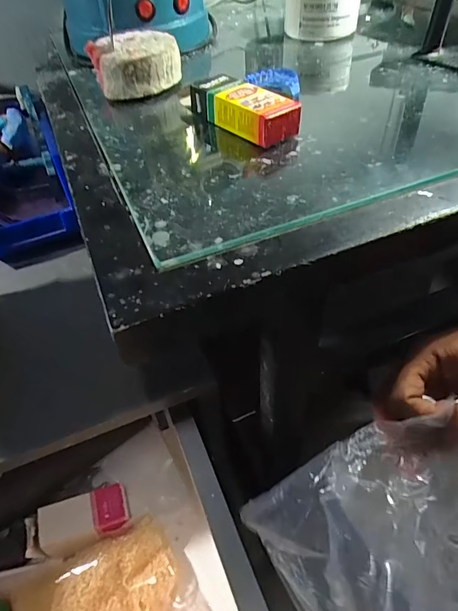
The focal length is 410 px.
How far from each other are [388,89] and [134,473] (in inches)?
23.17

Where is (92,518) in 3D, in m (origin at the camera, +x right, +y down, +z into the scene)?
(-0.142, 0.223, 0.424)

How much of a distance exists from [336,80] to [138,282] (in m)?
0.453

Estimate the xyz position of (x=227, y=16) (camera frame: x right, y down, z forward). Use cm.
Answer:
(-0.3, -45.9, 64.6)

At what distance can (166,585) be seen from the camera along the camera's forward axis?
40.7 centimetres

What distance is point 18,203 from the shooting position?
0.598m

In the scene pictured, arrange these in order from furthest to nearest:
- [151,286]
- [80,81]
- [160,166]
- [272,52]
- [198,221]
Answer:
[272,52] → [80,81] → [160,166] → [198,221] → [151,286]

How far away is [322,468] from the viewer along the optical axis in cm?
28.7

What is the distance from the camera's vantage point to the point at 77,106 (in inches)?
16.15

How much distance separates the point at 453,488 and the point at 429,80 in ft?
1.193

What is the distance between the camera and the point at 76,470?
482 millimetres

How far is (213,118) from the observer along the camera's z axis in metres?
0.356

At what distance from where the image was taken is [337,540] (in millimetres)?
271

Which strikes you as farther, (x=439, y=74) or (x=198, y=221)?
(x=439, y=74)

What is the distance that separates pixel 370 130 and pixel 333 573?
58.3cm

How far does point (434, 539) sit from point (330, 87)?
1.692 feet

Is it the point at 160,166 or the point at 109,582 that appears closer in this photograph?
the point at 160,166

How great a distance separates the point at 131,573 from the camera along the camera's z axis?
1.366 ft

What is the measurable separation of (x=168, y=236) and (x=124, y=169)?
9.6 cm

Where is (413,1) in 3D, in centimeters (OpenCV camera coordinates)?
(20.6, -33.9, 45.3)

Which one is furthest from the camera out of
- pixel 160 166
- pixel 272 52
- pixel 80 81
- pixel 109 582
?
pixel 272 52

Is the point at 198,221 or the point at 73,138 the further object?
the point at 73,138

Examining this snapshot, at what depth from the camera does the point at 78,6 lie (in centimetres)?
46.8
